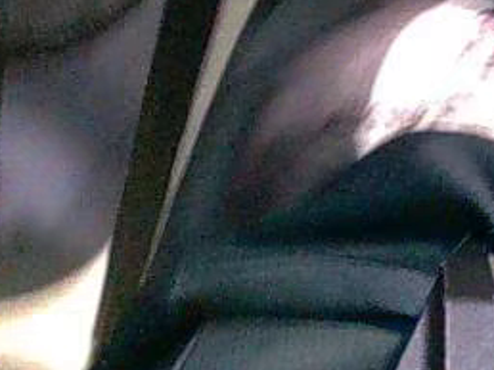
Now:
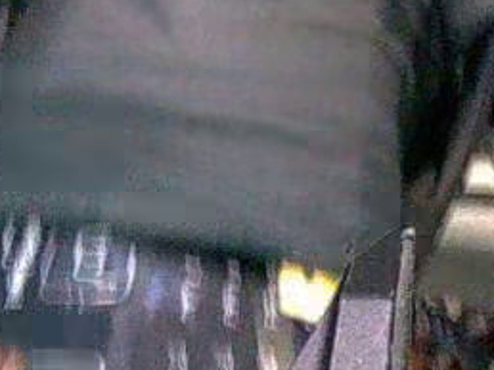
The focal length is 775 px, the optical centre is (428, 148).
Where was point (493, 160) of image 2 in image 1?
out of view
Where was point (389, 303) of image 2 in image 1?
on the gripper
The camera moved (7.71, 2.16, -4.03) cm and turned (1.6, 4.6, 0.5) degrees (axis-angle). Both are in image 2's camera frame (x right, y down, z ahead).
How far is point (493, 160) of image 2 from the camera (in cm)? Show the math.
Match in image 1: out of view, so can't triangulate
Depth ~ 41.6 cm
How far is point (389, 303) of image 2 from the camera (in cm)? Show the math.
Match in image 1: it moves with the camera, so can't triangulate
Depth ~ 8.7 cm
